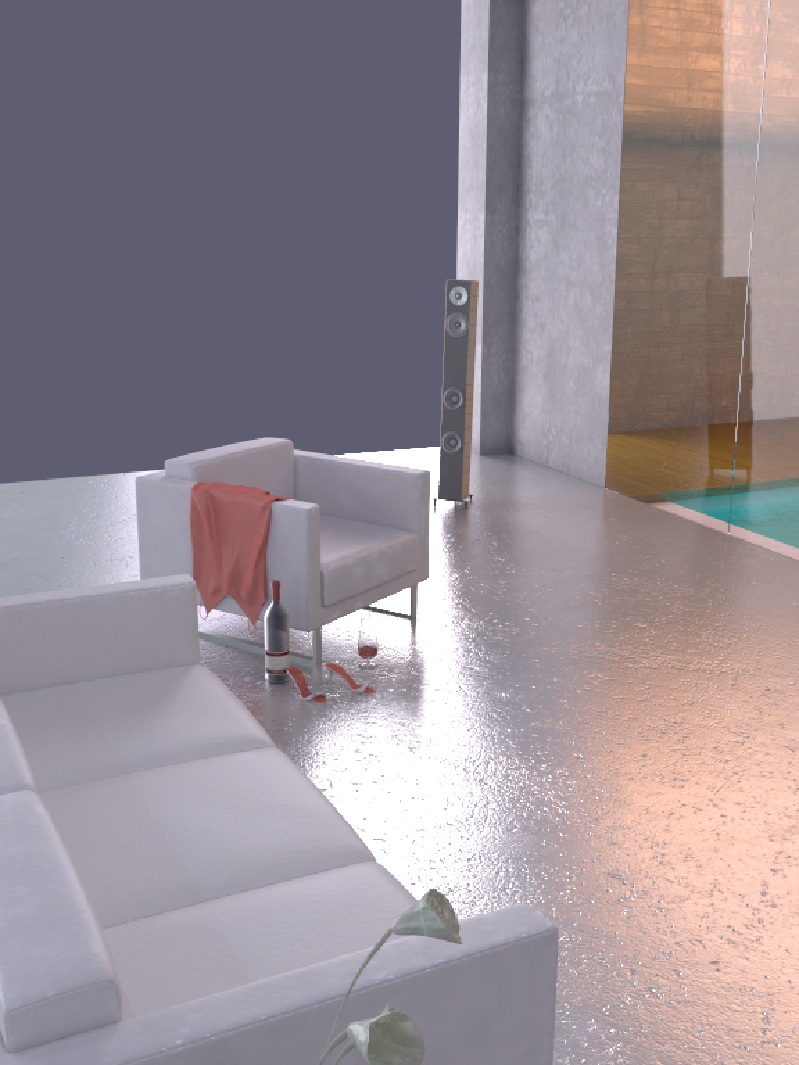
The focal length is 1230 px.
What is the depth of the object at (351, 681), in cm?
512.4
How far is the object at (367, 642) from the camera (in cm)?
533.5
